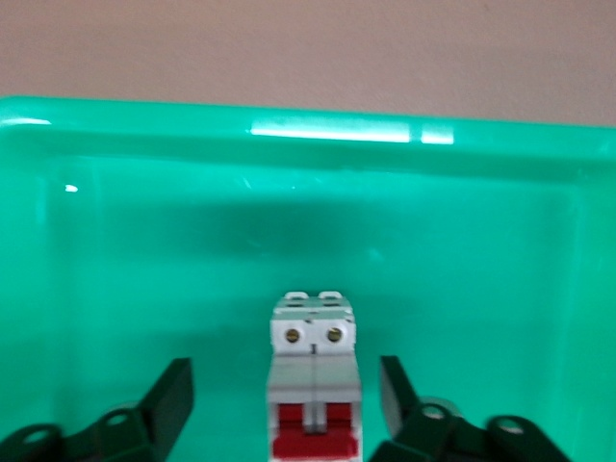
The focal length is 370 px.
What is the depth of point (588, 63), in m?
0.186
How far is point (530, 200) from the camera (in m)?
0.195
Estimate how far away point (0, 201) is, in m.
0.180
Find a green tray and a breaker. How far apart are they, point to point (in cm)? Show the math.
Green tray: pixel (159, 223), depth ≈ 19.9 cm
Breaker: pixel (313, 382), depth ≈ 14.4 cm
Offset across the image ≈ 10.4 cm
Depth offset = 19.9 - 14.4 = 5.5 cm
Straight-line distance = √(offset across the image² + depth offset²) = √(10.4² + 5.5²) = 11.8 cm
